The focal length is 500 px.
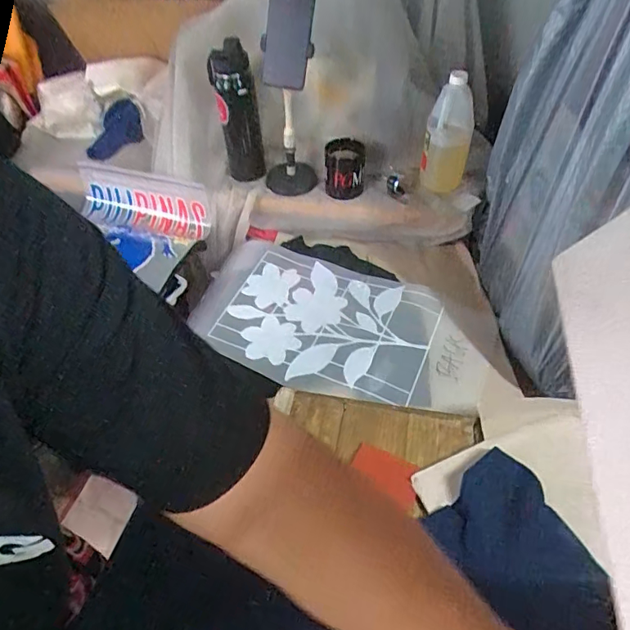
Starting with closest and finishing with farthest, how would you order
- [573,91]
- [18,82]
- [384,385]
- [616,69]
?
[616,69], [573,91], [384,385], [18,82]

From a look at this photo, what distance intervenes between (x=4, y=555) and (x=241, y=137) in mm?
939

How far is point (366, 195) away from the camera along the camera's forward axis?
3.601 ft

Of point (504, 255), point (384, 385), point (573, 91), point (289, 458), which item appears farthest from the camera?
point (504, 255)

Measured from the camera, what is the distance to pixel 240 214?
3.660 feet

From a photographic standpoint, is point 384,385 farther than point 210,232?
No

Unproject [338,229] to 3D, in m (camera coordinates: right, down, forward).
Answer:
(0.054, -0.197, 1.149)

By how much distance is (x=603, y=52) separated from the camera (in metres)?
0.60

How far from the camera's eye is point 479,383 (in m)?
0.85

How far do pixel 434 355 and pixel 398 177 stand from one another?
407 mm

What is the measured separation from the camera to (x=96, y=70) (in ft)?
4.04

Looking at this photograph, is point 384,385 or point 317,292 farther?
point 317,292

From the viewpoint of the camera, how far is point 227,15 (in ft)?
3.16

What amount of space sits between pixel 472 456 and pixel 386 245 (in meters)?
0.59

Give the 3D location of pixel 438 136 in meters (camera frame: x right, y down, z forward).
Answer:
(0.252, -0.364, 1.011)

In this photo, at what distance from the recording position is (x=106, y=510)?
136.4cm

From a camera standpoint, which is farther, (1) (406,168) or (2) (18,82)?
(2) (18,82)

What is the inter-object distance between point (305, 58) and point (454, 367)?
616 millimetres

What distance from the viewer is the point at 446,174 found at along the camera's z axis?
1.08 meters

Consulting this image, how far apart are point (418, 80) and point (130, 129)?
751 mm

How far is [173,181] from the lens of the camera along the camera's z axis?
1.10 metres

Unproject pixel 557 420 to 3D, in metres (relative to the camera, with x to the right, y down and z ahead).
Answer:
(0.324, 0.140, 0.664)

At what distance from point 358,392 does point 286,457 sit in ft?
1.87
